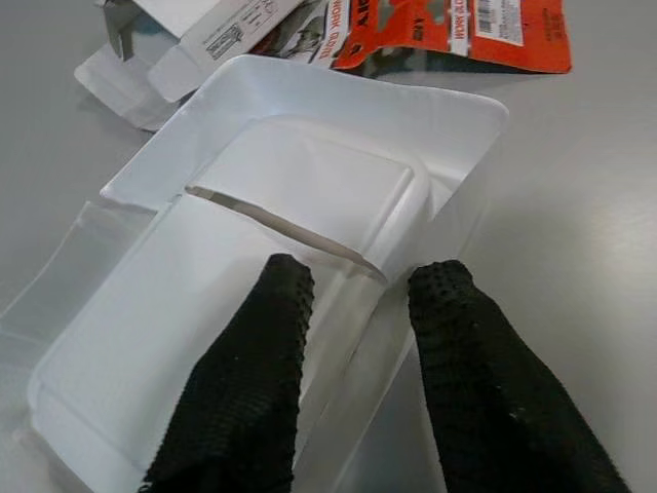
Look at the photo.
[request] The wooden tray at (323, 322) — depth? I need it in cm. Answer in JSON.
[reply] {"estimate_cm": null}
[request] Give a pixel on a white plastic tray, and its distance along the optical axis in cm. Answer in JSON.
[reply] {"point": [257, 257], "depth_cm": 10.9}
